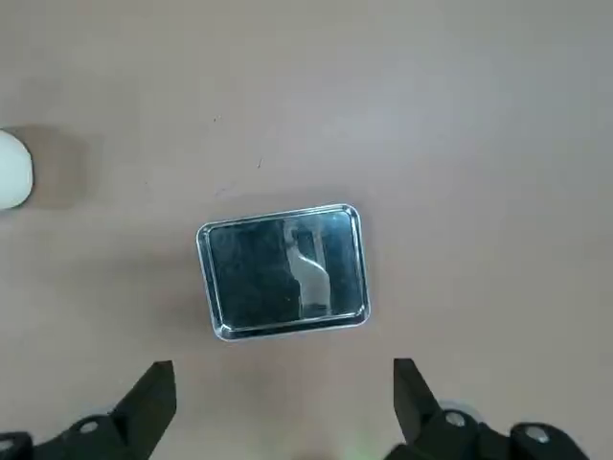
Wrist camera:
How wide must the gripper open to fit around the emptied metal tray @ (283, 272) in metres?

0.264

